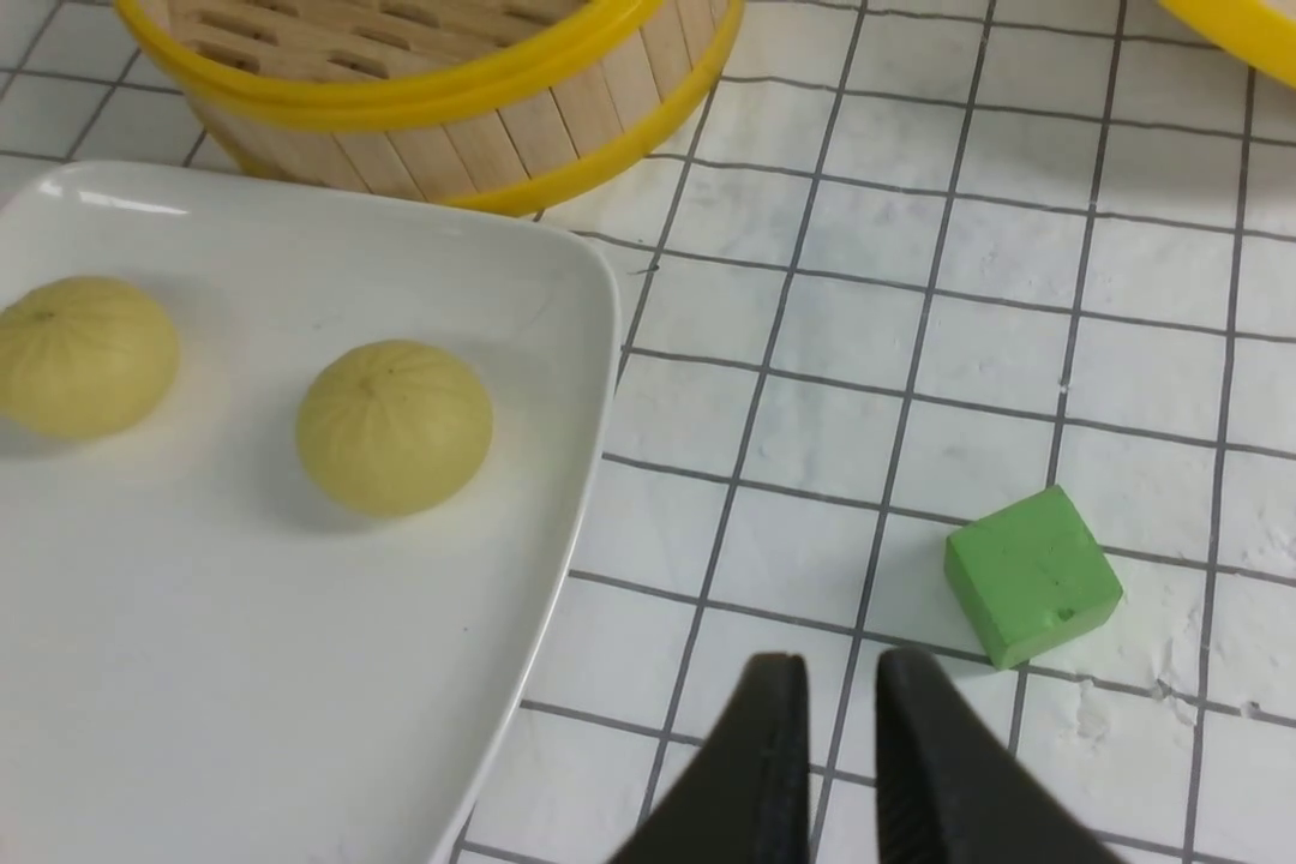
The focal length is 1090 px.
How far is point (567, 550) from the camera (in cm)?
31.7
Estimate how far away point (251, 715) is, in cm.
31.5
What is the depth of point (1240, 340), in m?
0.349
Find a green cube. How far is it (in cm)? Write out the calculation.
Pixel: (1026, 565)
Edge pixels: (963, 610), (1096, 544)
Span in the image = sqrt((1096 - 963)^2 + (610 - 544)^2) = 148 px
Physical span: about 4.0 cm
Depth = focal length * physical span / span in the image = 1090 * 4.0 / 148 = 29.5 cm
